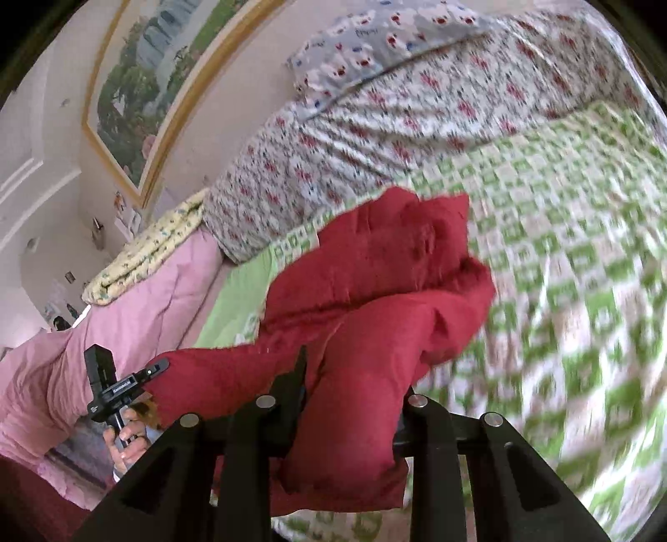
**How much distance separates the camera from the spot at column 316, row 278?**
approximately 45.6cm

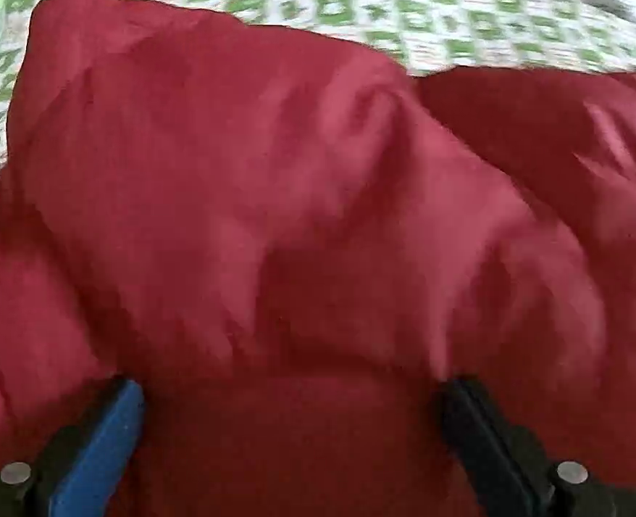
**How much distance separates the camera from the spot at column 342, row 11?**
approximately 36.8cm

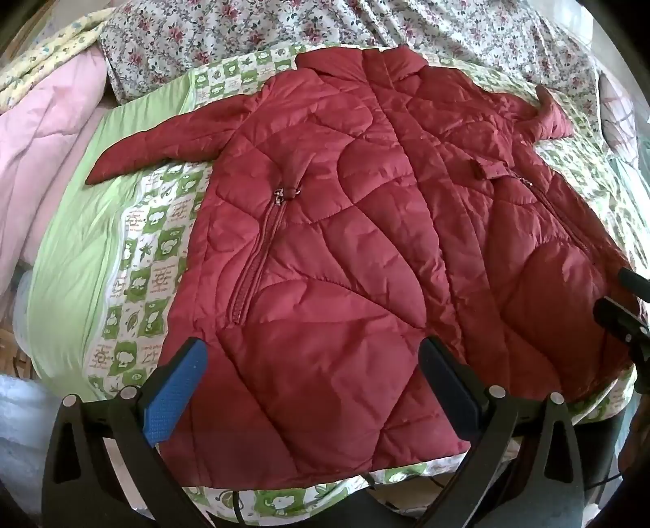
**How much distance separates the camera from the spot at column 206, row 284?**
approximately 19.0cm

